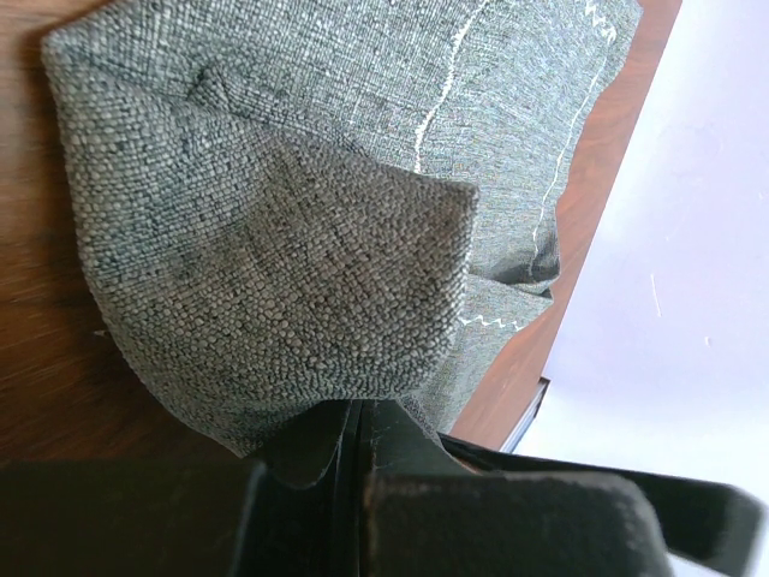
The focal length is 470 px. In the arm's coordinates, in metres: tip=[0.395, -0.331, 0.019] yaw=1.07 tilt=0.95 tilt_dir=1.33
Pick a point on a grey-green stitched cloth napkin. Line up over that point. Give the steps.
Grey-green stitched cloth napkin: at (316, 185)
Where the gripper would land: (289, 326)
Error right in the image ≈ -0.013 m, after correcting for the viewing angle (in raw pixels, the point is right of the landing spot)
Error up in the image ≈ 0.065 m
Image right, in the arm's axes = (cos(yaw), sin(yaw)) = (cos(1.07), sin(1.07)) = (0.480, 0.877)
Image up, in the arm's axes = (-sin(yaw), cos(yaw)) = (-0.877, 0.480)
Move = error right * image right + error up * image up = -0.013 * (0.480, 0.877) + 0.065 * (-0.877, 0.480) = (-0.063, 0.020) m
New position = tip + move = (0.395, -0.331) + (-0.063, 0.020) = (0.332, -0.311) m
Length of the move = sqrt((-0.063)^2 + 0.020^2) = 0.066 m
Already lined up (within 0.02 m)? 0.066 >= 0.02, so no
